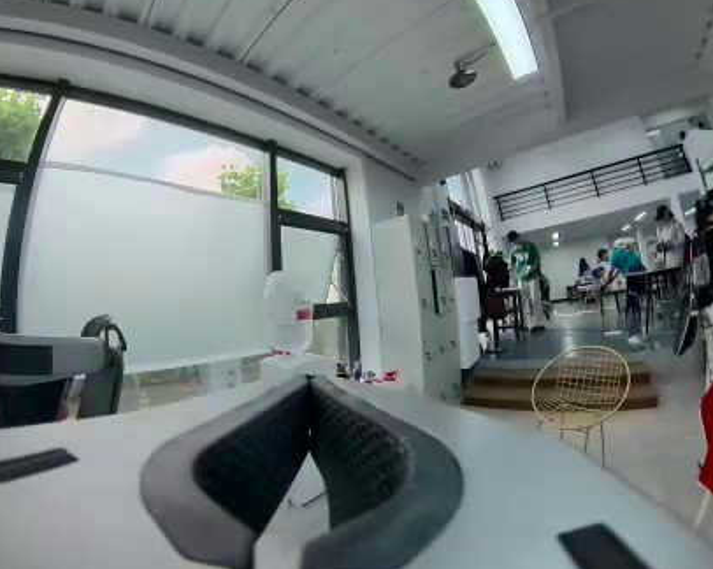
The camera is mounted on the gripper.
Between point (445, 259) and point (148, 130), which is further from where the shot was taken? Answer in a sentence.
Out of point (148, 130) and point (445, 259), the one further from the camera is point (445, 259).
What's the length of the vector from point (357, 374) to point (150, 151) in feet? Answer in a sentence.
distance from point (357, 374) to point (150, 151) is roughly 8.0 feet
How far is point (353, 199) from me, looking through this camera in feet? Answer in a sentence.
From the lens, point (353, 199) is about 8.6 feet away.
From where this photo was taken, how far away is point (404, 97) in feet? Answer in a sentence.
The distance from the camera to point (404, 97) comes out to 6.6 feet.
Is point (357, 374) more than 3.3 feet from where the picture was taken? (Y/N)
Y.
how far point (353, 199) from point (324, 25)
Answer in feet. Answer in a sentence.
The distance from point (353, 199) to point (324, 25) is 5.3 feet.
Guess how far point (324, 25) is from the lens. Answer in feet. Answer in a sentence.
In this image, the depth of point (324, 25) is roughly 4.0 feet.
Depth to point (150, 151), please. Answer in feet. Answer in a sentence.
Looking through the camera, point (150, 151) is about 4.3 feet away.
